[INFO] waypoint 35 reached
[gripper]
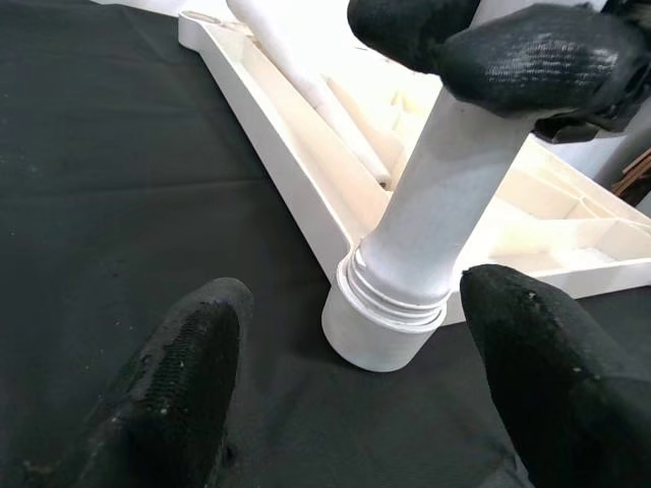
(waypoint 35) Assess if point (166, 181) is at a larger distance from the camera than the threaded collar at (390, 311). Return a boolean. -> True
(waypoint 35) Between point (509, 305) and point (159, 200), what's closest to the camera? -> Point (509, 305)
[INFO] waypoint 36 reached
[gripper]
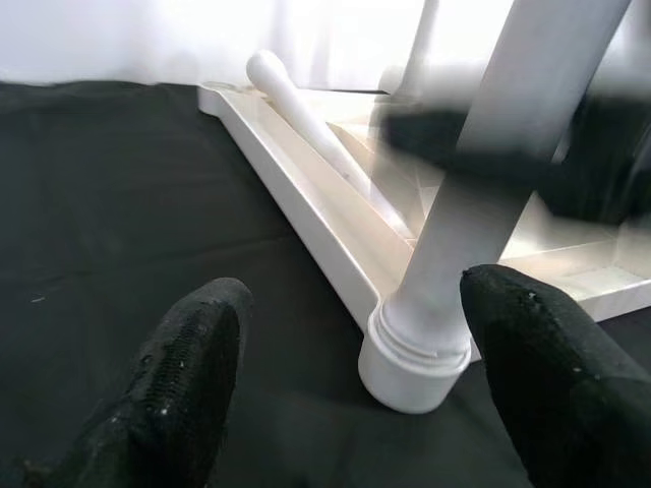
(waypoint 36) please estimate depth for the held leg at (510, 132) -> Approximately 14.0 cm
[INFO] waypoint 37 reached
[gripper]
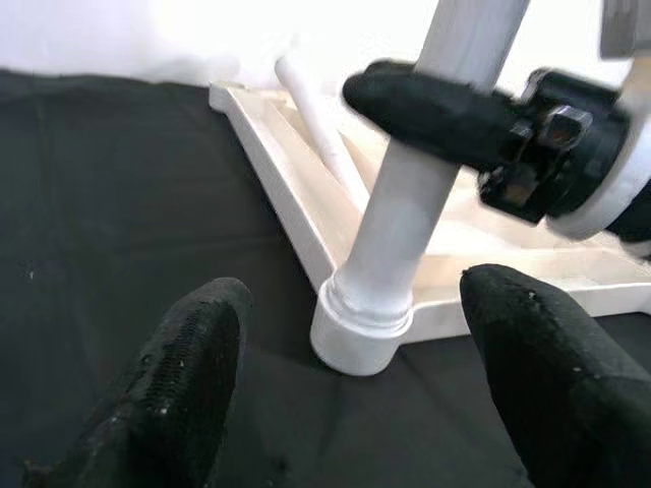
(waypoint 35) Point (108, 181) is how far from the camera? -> Approximately 27.7 cm
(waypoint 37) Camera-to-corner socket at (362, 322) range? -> Approximately 22.4 cm
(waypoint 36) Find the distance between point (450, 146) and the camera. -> Approximately 15.2 cm
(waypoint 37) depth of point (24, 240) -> Approximately 26.4 cm
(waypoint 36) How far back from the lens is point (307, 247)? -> Approximately 31.2 cm
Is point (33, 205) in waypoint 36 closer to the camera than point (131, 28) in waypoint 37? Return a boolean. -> True
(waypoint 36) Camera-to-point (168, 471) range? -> Approximately 6.1 cm
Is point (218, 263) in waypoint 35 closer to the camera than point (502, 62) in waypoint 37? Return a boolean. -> False
